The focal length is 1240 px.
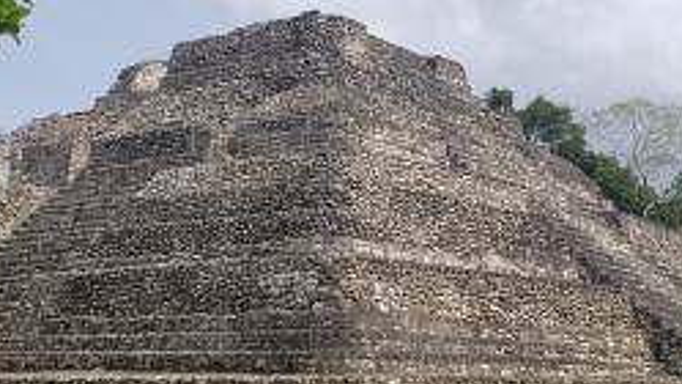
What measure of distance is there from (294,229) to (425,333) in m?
2.57

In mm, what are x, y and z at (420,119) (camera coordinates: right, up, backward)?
(1525, 1390, -23663)

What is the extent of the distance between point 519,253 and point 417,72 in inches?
298

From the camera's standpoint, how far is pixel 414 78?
25718 mm

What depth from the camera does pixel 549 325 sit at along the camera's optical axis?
18.0 meters

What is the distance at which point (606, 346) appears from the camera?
61.3 feet

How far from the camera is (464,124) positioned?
25.3 meters

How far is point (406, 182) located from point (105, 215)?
5397 mm

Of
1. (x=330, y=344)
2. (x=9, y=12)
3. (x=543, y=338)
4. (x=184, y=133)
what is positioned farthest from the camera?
(x=184, y=133)

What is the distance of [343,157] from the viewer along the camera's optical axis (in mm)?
19091

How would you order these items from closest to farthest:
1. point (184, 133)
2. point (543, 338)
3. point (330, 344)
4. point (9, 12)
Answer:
point (9, 12) < point (330, 344) < point (543, 338) < point (184, 133)

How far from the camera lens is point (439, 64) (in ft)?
90.5

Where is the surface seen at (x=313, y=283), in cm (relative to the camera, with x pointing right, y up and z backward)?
(-34, -116, -1580)

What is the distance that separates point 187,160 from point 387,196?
15.4 ft

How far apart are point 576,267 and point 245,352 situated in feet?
24.1

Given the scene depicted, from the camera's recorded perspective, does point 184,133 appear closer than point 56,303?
No

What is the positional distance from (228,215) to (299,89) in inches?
196

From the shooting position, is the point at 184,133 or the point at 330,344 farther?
the point at 184,133

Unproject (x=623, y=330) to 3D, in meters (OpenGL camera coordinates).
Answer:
(4.44, -2.17, -19.46)

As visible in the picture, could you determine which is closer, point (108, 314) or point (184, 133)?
point (108, 314)

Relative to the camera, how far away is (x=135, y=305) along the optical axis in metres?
17.4

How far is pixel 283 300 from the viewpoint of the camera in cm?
1586

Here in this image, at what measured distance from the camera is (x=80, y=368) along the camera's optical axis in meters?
16.8
